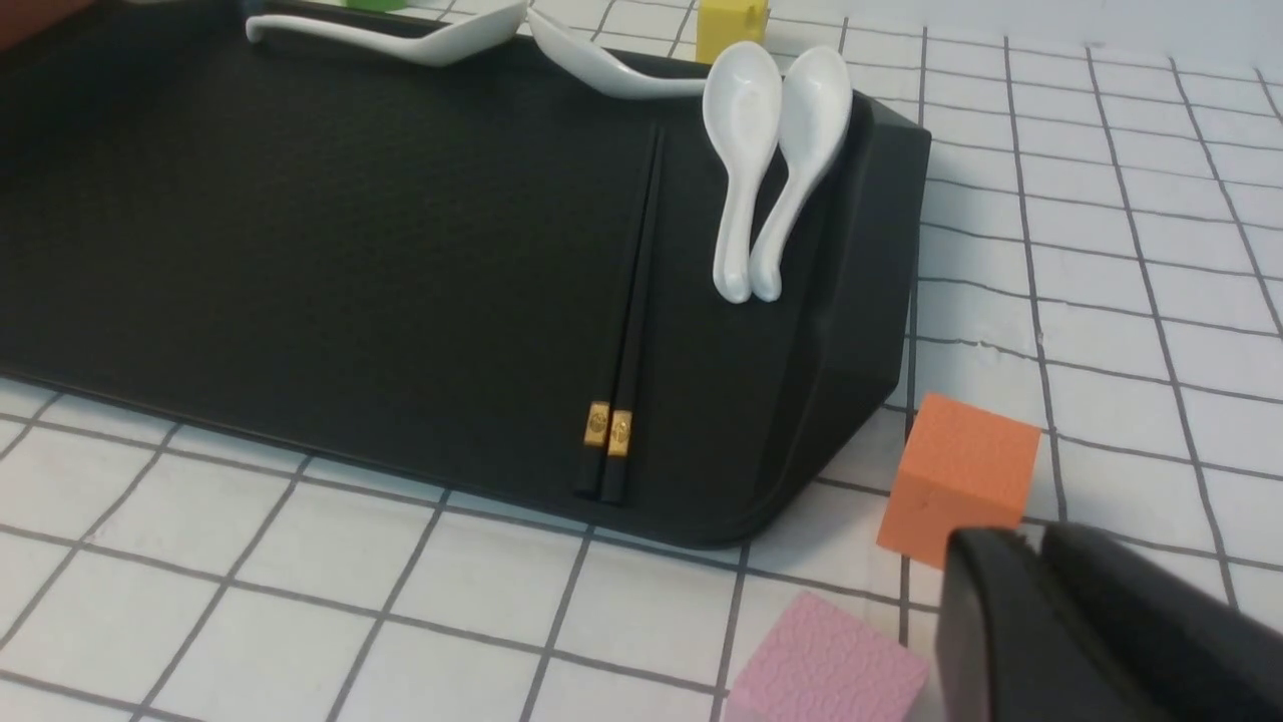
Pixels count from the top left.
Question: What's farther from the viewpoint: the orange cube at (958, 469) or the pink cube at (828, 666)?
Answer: the orange cube

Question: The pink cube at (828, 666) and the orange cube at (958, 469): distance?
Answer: The distance is about 70 millimetres.

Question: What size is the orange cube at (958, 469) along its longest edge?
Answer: Looks like 49 millimetres.

